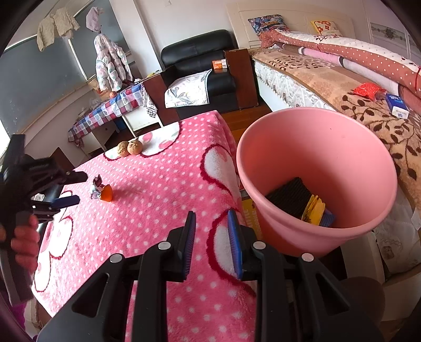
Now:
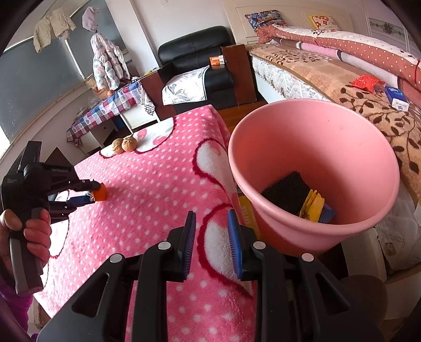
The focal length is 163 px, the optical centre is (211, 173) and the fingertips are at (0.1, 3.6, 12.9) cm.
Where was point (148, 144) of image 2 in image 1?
[154, 148]
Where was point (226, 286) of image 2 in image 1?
[235, 286]
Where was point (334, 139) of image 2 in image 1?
[335, 146]
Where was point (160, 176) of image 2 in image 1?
[167, 180]
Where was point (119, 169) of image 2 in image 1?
[125, 172]
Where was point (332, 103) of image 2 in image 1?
[335, 112]
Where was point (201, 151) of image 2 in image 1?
[208, 156]
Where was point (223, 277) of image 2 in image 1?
[232, 278]
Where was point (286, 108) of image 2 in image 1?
[290, 116]
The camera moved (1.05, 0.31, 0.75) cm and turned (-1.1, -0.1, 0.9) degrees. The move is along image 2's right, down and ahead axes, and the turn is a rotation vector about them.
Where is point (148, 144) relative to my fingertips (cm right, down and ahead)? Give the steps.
In image 1: (154, 148)
Lens distortion: small
With the camera's turn undone = (154, 148) rotated by (1.1, 0.1, -0.9) degrees = (154, 146)
Parallax in x = 154 - 148 = 6 px, too small to triangulate
Estimated depth ≈ 32.5 cm
Right of the camera ≈ -13.4 cm
Down from the camera ≈ -6.1 cm
Offset = (right, down, depth) - fingertips = (-13.4, -6.1, 32.5) - (0.1, 3.6, 12.9) = (-13.5, -9.7, 19.6) cm
Is that point where the fingertips would close? no
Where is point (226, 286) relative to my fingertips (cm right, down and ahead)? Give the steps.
In image 1: (235, 286)
Lens distortion: too large to triangulate
Estimated depth ≈ 11.0 cm
Right of the camera ≈ 1.3 cm
Down from the camera ≈ 9.4 cm
Offset = (right, down, depth) - fingertips = (1.3, 9.4, 11.0) - (0.1, 3.6, 12.9) = (1.2, 5.8, -1.9) cm
Is that point where the fingertips would close? no
